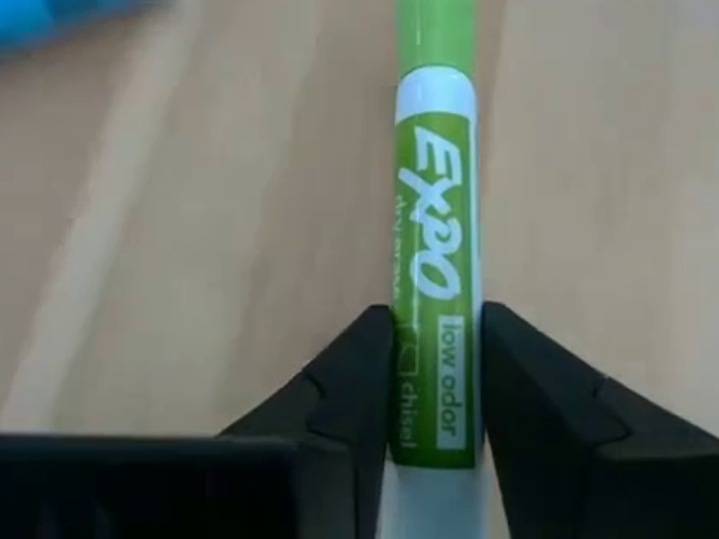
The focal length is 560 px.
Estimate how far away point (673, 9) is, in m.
0.160
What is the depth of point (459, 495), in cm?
8.7
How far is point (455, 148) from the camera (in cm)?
10.3
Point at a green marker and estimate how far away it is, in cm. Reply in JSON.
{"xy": [433, 478], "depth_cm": 8.7}
